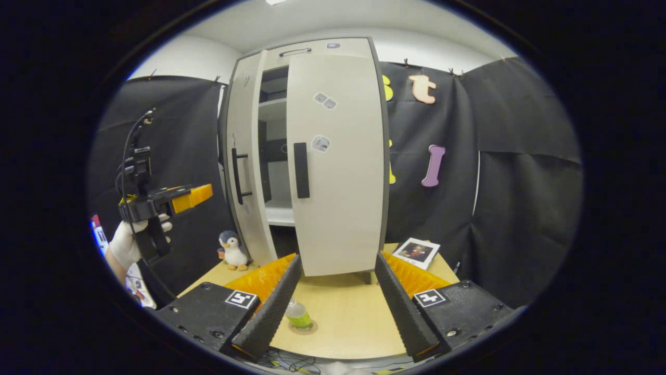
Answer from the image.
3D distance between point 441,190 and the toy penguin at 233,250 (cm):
126.0
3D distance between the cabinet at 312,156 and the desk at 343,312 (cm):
60.1
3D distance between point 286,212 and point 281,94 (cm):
63.3
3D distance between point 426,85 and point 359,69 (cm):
80.3
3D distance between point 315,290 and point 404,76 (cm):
146.6
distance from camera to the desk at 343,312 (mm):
451
